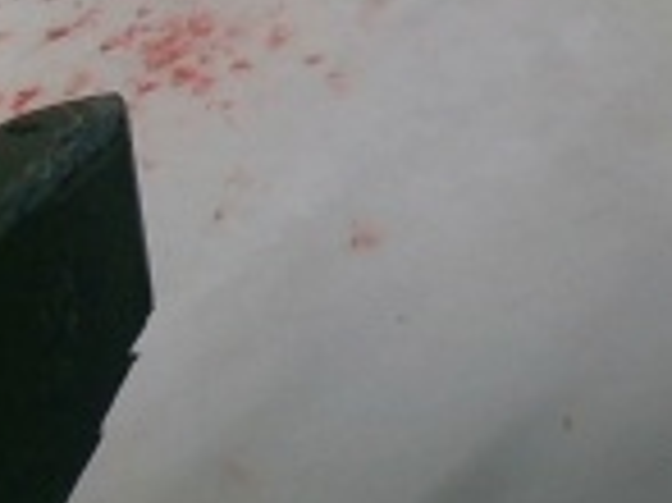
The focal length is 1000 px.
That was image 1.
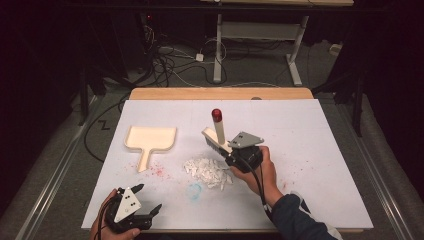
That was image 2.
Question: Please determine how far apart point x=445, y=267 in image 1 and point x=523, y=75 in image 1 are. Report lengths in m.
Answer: Roughly 0.036 metres.

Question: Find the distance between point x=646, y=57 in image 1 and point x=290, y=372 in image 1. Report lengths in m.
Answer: 0.073 metres or so.

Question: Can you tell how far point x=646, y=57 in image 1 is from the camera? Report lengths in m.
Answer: About 0.151 metres.

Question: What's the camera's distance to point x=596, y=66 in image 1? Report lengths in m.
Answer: Its depth is about 0.153 metres.

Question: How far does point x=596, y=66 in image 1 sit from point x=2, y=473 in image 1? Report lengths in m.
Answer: 0.109 metres

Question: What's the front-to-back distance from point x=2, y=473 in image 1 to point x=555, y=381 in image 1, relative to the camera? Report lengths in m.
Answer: Something like 0.050 metres.

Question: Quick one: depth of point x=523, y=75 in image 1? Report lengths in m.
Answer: The camera is 0.156 metres from point x=523, y=75 in image 1.

